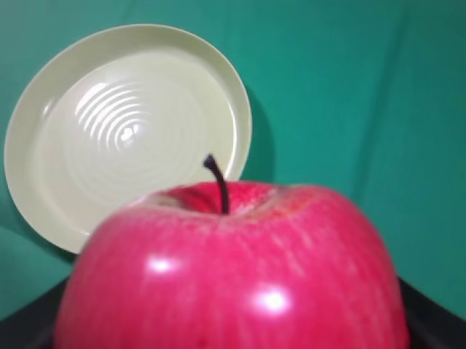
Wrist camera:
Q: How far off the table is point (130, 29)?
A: approx. 19 mm
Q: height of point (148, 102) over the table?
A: approx. 0 mm
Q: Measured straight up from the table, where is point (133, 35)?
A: approx. 15 mm
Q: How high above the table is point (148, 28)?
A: approx. 19 mm
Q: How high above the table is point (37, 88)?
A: approx. 19 mm
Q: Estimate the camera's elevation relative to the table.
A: approx. 251 mm
